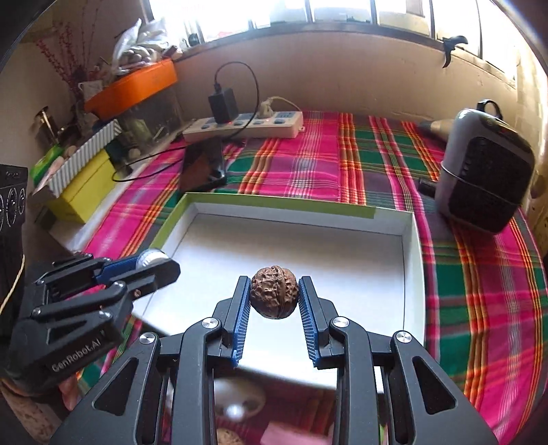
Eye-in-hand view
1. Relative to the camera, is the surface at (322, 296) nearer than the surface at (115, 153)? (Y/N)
Y
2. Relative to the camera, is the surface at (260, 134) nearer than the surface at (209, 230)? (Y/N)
N
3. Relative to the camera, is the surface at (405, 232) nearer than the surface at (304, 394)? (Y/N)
N
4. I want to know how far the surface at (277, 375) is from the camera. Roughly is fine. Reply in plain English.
5 in, roughly.
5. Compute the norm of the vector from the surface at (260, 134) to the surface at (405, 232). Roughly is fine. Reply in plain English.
It comes to 12 in.
